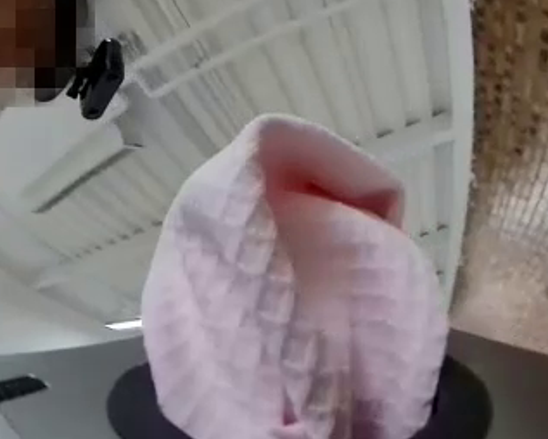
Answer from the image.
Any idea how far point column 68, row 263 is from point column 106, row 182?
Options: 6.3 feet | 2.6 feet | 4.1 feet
6.3 feet
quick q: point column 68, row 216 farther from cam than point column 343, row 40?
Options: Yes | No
Yes
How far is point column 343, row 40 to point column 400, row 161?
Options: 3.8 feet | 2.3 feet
3.8 feet
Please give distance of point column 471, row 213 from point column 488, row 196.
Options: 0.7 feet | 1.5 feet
1.5 feet
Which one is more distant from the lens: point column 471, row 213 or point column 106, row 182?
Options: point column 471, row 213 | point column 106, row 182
point column 106, row 182
